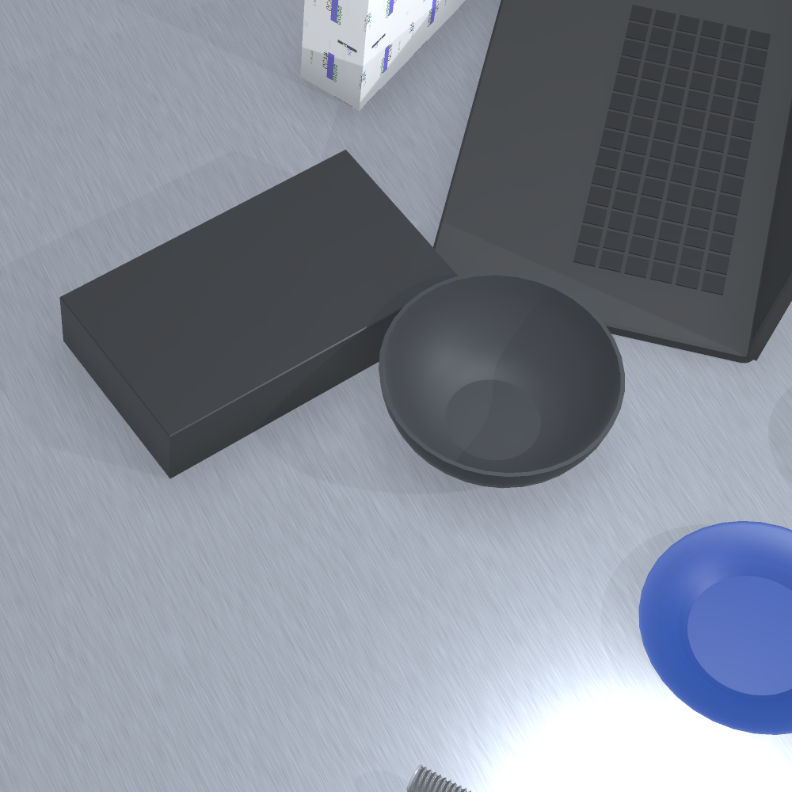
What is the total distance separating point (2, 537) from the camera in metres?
1.57

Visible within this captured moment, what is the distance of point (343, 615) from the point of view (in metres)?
1.55

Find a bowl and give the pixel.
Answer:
[500,378]

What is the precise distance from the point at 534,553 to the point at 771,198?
35.9cm

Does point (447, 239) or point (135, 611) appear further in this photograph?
point (447, 239)

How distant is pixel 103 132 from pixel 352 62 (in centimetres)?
19.4

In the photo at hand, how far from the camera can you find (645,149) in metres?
1.78

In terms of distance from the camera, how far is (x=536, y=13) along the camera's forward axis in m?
1.85

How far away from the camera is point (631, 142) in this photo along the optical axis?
1782 millimetres

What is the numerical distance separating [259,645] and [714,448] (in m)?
0.35

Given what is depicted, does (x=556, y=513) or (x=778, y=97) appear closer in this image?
(x=556, y=513)

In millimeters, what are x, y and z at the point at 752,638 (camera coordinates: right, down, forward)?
(237, 161, 1563)

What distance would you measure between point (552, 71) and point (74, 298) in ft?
1.44

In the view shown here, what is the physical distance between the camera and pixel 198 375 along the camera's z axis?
1588mm

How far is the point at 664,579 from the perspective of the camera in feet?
5.15

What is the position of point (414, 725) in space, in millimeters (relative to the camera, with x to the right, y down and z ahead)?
(12, 212, 1515)

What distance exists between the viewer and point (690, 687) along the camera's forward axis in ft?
5.01

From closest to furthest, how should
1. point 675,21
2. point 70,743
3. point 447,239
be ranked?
point 70,743 → point 447,239 → point 675,21
